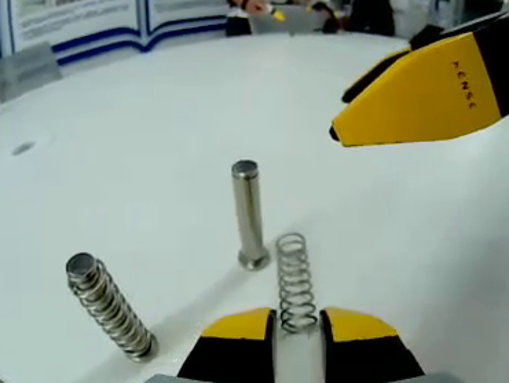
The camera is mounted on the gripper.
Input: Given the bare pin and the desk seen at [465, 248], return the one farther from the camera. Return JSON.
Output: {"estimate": "desk"}
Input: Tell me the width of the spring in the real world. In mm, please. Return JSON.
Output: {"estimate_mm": 17}
